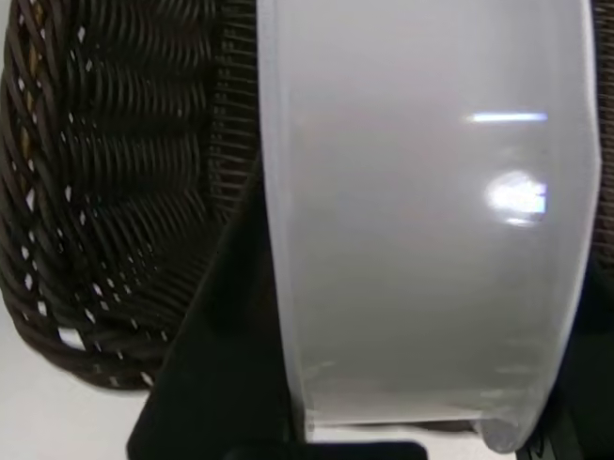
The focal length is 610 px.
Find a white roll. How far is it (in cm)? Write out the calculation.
Position in the image: (427, 140)
Endpoints: (262, 143), (599, 140)
Size in pixels = √((599 - 262)² + (143 - 140)²) = 337 px
Actual size ≈ 3.9 cm
Distance from the camera = focal length × actual size / size in pixels = 610 × 3.9 / 337 = 7.1 cm
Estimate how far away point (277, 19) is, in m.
0.07
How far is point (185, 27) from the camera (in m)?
0.24
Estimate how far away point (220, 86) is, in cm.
26.3
